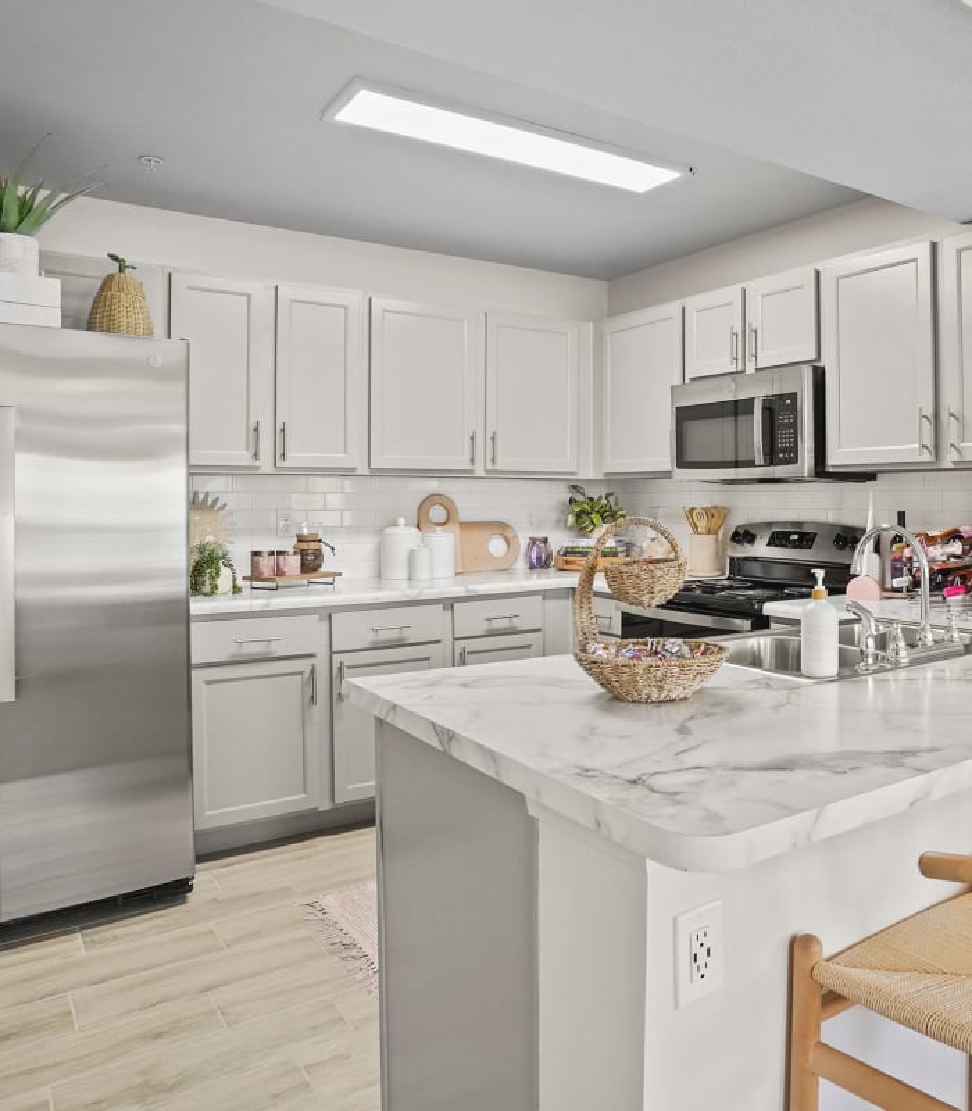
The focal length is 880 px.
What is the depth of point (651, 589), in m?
1.491
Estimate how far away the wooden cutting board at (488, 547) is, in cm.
447.7
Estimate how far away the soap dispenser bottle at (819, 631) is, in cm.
175.8
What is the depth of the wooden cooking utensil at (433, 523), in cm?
434.4
